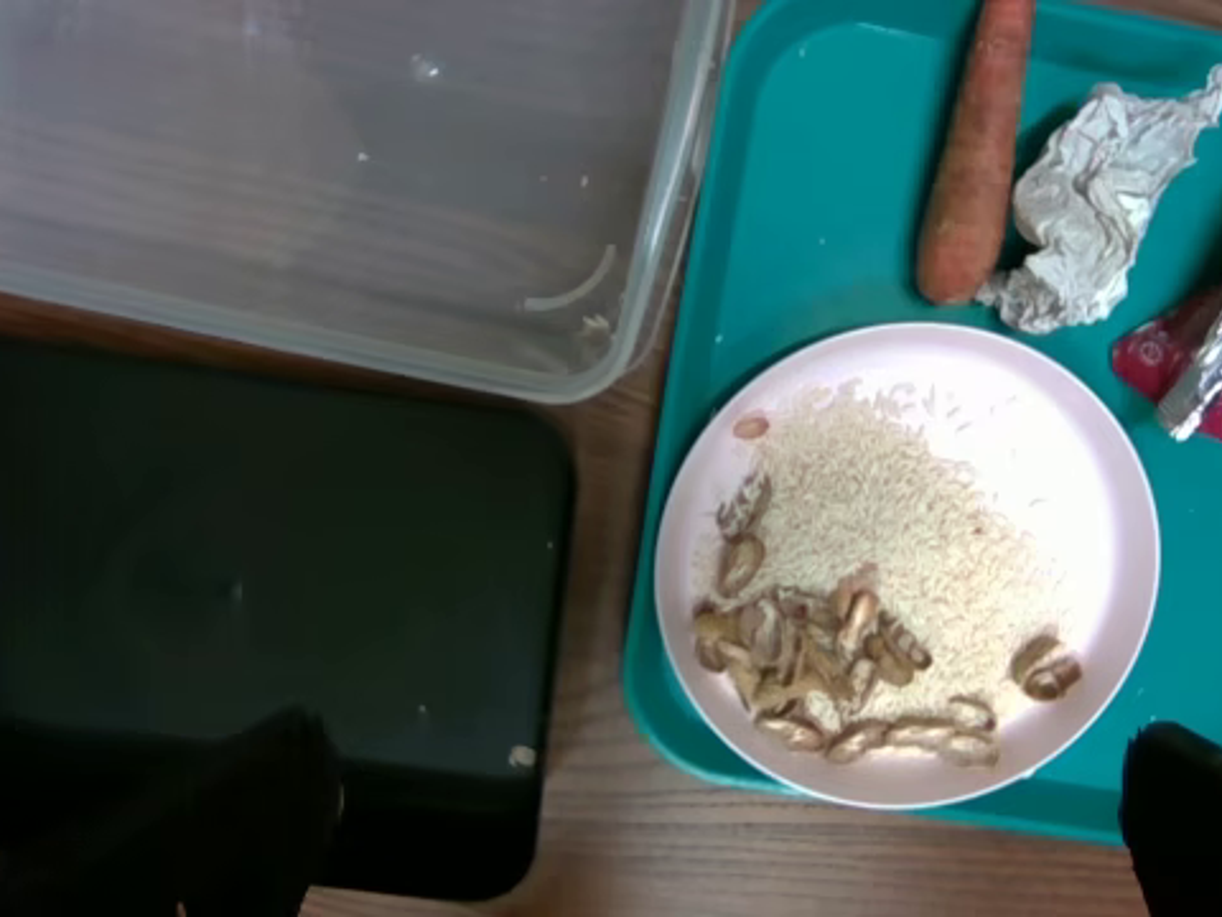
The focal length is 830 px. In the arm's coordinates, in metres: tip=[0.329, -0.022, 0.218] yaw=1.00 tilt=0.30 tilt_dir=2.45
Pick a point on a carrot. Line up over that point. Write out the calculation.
Carrot: pixel (966, 217)
Spot straight below the gripper: (708, 463)
Offset right in the image ≈ 0.085 m
Offset up in the image ≈ 0.086 m
Image right, in the arm's axes = (cos(yaw), sin(yaw)) = (cos(1.00), sin(1.00)) = (0.540, 0.841)
Image up, in the arm's axes = (-sin(yaw), cos(yaw)) = (-0.841, 0.540)
Move = offset right * image right + offset up * image up = 0.085 * (0.540, 0.841) + 0.086 * (-0.841, 0.540) = (-0.026, 0.118) m
New position = tip + move = (0.329, -0.022) + (-0.026, 0.118) = (0.303, 0.096) m
Distance to move = sqrt((-0.026)^2 + 0.118^2) = 0.121 m
Lined up already (within 0.02 m)? 0.121 >= 0.02, so no
